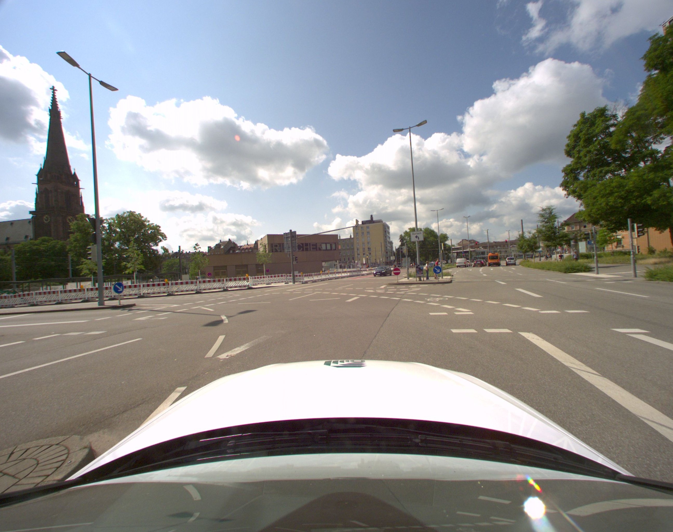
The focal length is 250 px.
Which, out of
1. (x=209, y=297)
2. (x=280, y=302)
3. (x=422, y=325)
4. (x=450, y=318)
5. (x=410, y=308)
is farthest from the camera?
(x=209, y=297)

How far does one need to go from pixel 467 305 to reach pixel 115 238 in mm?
84746

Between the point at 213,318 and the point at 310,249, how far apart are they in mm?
36191

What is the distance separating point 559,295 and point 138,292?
3344cm

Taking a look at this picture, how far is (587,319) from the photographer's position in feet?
19.5

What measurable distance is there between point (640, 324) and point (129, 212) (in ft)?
304

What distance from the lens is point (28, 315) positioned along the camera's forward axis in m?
12.6

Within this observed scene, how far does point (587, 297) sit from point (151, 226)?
277 ft

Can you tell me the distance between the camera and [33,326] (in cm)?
875

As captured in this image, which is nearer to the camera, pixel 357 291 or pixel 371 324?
pixel 371 324

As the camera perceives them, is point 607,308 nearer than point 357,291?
Yes

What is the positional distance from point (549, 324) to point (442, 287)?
9150 mm

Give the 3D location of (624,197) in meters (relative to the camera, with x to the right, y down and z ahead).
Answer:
(24.81, -5.81, 22.05)

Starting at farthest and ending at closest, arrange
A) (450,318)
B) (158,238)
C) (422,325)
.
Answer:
1. (158,238)
2. (450,318)
3. (422,325)

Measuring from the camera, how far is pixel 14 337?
683 centimetres

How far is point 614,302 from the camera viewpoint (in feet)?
25.9

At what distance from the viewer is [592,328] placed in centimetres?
525

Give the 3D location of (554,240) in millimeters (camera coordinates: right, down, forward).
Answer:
(22452, -2444, 26535)

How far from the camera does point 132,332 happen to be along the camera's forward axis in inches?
261

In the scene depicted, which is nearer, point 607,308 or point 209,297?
point 607,308

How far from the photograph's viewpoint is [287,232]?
29991 mm

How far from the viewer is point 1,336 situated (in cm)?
713

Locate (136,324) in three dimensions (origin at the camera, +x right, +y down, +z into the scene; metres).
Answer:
(-6.19, 1.80, 7.62)
